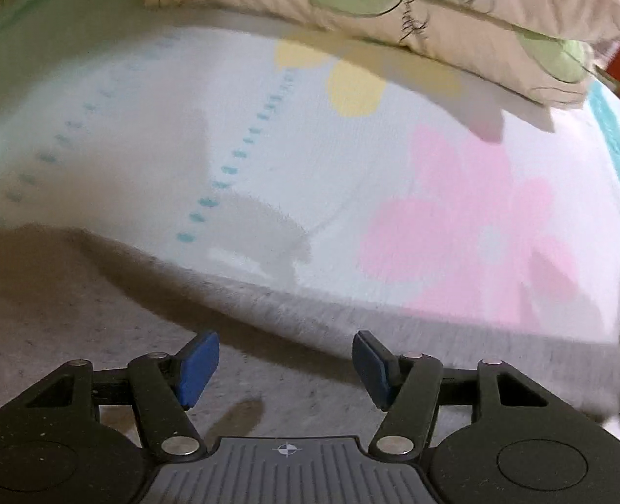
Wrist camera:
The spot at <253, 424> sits 0.184 m from the camera.
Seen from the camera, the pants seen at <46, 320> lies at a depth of 0.177 m.
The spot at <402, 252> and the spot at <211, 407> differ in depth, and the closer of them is the spot at <211, 407>.
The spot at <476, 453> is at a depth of 0.056 m.
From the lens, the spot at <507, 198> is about 0.323 m away.
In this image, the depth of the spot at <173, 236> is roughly 0.235 m.
